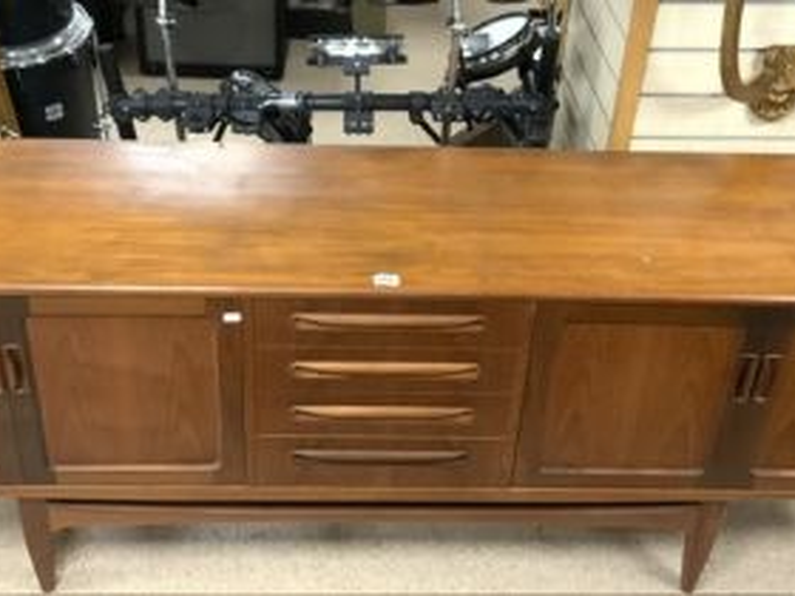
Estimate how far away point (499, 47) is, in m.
2.711
